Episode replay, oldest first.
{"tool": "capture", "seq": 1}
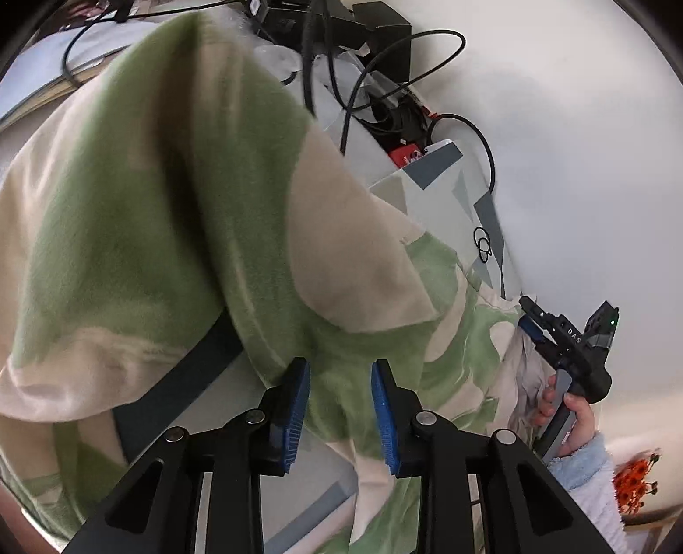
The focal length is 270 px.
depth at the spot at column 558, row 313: 38 cm
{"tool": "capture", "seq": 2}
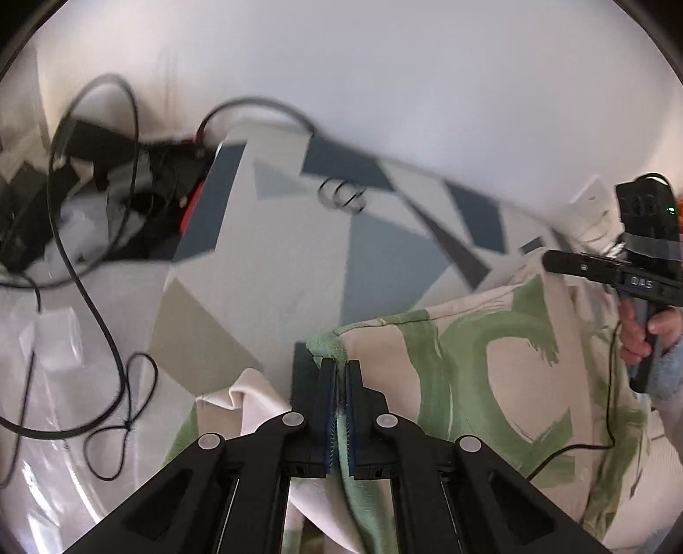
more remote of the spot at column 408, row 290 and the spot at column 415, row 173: the spot at column 415, row 173
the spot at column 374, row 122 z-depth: 28 cm
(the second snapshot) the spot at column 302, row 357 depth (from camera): 16 cm
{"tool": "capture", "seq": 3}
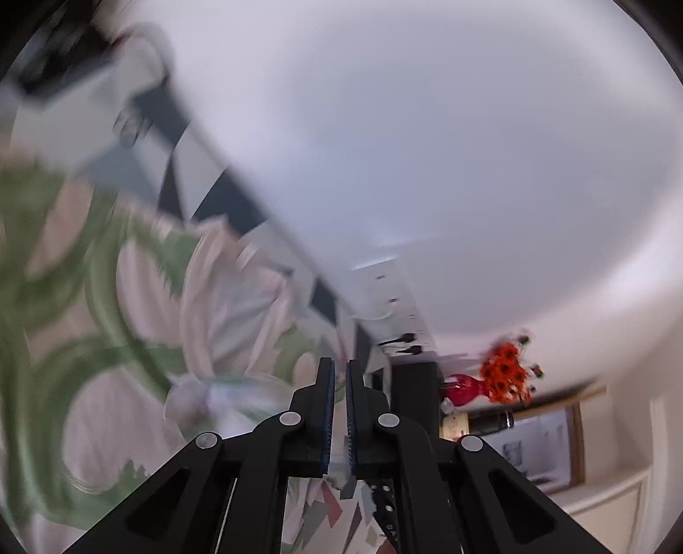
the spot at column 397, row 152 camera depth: 35 cm
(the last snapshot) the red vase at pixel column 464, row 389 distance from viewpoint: 71 cm
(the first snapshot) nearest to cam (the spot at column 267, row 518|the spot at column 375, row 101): the spot at column 267, row 518
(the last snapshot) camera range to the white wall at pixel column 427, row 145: 34 cm
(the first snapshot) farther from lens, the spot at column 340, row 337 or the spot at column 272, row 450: the spot at column 340, row 337
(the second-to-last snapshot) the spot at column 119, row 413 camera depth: 10 cm
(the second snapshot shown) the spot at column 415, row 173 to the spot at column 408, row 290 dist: 19 cm
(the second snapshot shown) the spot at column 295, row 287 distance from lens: 19 cm
